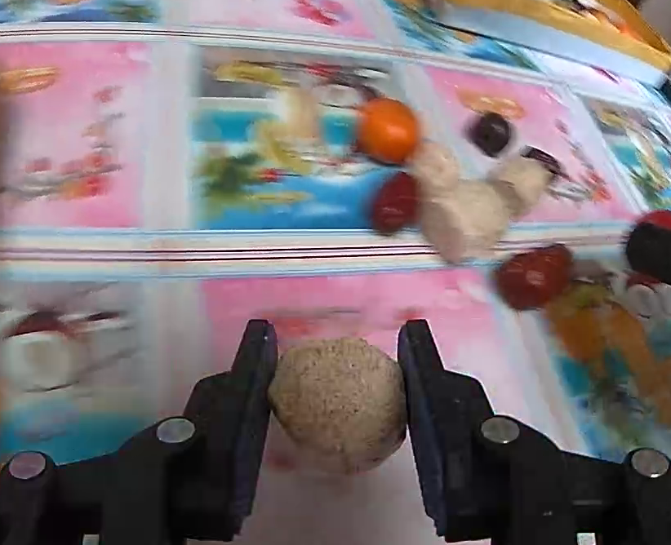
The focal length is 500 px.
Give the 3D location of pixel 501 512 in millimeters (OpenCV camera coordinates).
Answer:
(26, 39, 71)

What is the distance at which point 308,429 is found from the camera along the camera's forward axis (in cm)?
10.3

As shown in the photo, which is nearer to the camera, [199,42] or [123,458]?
[123,458]

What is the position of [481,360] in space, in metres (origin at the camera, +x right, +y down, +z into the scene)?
(0.060, 0.037, 0.199)

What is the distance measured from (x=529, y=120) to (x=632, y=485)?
0.956 ft

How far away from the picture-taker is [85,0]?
0.843ft

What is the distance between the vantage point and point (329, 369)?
111 mm

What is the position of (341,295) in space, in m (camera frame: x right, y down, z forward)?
(0.002, 0.009, 0.198)

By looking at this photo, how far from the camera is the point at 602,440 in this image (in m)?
0.190

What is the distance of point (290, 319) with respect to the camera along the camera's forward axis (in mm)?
187

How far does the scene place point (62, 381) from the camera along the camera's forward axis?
148mm

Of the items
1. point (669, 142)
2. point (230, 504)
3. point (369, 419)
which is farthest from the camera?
point (669, 142)

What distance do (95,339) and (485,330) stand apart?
0.507 ft

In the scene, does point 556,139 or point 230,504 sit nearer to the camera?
point 230,504

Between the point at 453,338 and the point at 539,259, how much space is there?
51mm

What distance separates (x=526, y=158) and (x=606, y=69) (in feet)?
0.873

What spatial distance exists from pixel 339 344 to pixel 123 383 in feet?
0.272

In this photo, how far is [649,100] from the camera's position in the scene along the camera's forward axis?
40.8cm

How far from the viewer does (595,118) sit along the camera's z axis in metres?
0.343

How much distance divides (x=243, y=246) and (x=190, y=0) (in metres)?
0.195

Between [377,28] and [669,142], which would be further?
[669,142]

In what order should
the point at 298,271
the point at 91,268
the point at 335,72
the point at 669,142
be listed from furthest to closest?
the point at 669,142
the point at 335,72
the point at 298,271
the point at 91,268

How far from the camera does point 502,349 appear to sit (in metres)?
0.205
